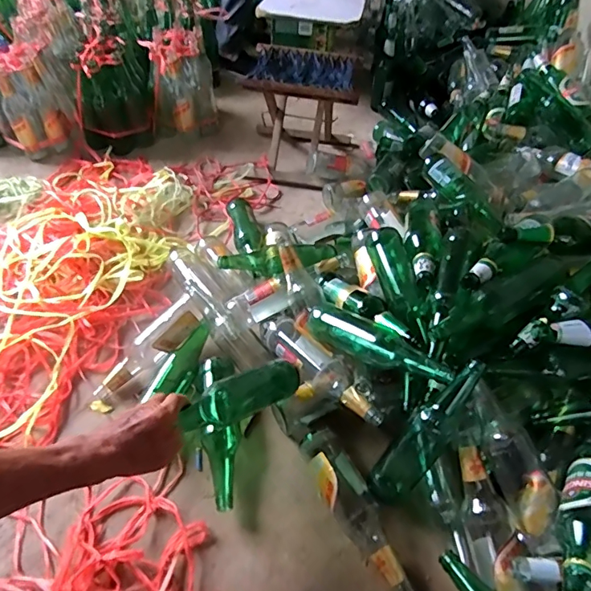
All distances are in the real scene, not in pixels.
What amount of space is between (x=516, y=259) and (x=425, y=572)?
21.01 inches

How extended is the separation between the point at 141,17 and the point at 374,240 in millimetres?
1803

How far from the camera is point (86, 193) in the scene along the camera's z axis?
1239 mm

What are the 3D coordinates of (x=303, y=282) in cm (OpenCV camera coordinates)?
(1.7, -2.6, 93.2)

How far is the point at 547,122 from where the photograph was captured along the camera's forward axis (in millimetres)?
1297

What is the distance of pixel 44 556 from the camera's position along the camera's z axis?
2.352 feet

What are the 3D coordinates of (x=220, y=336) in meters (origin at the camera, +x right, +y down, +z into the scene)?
(-0.149, 0.080, 0.934)

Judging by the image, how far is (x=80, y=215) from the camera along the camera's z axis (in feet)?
3.75

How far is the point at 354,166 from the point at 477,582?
1.10 m

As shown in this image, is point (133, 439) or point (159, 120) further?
point (159, 120)

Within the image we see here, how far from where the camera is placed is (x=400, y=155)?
1.33m

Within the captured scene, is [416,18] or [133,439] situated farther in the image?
[416,18]

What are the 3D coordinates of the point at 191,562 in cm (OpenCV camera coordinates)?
(-15.5, 39.9, 70.5)

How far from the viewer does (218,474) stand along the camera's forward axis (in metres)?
0.78

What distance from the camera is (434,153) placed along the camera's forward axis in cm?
115.3

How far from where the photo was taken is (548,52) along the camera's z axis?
1.58 m

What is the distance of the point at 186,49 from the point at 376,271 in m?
1.01

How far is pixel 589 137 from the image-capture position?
1221 millimetres

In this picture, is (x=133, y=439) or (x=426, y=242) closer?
(x=133, y=439)

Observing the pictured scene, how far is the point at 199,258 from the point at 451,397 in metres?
0.66

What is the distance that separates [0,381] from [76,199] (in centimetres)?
53.1

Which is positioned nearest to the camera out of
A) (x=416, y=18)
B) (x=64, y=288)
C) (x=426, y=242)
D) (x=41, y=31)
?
(x=426, y=242)

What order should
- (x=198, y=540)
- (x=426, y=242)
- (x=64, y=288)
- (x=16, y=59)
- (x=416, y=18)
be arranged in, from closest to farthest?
(x=198, y=540)
(x=426, y=242)
(x=64, y=288)
(x=16, y=59)
(x=416, y=18)
